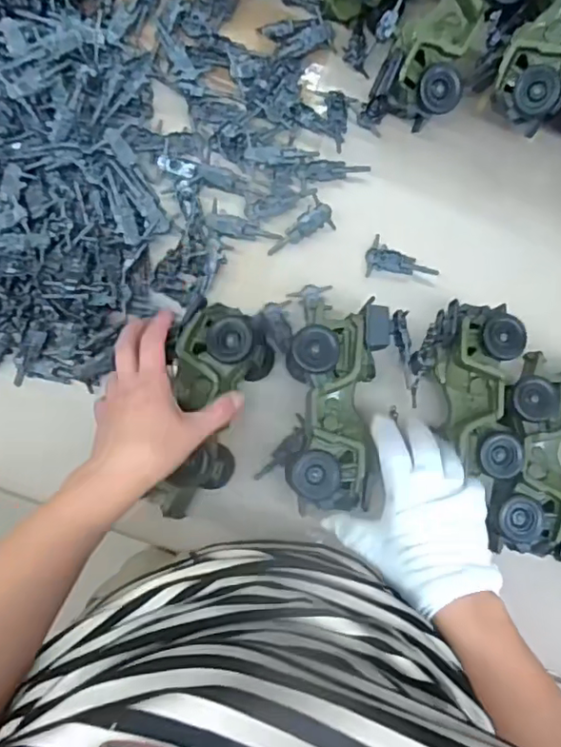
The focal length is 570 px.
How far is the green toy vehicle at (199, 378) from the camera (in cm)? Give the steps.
Endpoints: (238, 309), (162, 514)
True size ≈ 20.3 cm
Apparent size = √((238 − 162)² + (514 − 309)²) = 219 px
Distance from the camera = focal length × true size ÷ apparent size = 570 × 20.3 ÷ 219 = 52.8 cm
